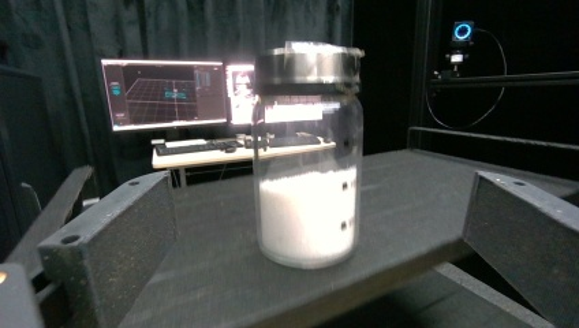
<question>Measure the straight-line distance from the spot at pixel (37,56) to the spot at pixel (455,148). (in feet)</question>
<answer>The Euclidean distance from the spot at pixel (37,56) to the spot at pixel (455,148) measures 7.4ft.</answer>
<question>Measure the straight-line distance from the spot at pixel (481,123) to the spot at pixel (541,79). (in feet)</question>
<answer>The Euclidean distance from the spot at pixel (481,123) to the spot at pixel (541,79) measures 0.9ft.</answer>
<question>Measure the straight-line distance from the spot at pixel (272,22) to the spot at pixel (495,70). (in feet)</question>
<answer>The Euclidean distance from the spot at pixel (272,22) to the spot at pixel (495,70) measures 5.0ft.</answer>
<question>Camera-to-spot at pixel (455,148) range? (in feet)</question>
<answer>Seen from the camera, the spot at pixel (455,148) lies at a depth of 4.1ft.</answer>
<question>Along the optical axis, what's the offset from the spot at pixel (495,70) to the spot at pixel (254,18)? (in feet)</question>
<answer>Along the optical axis, the spot at pixel (254,18) lies beyond the spot at pixel (495,70) by 3.2ft.</answer>
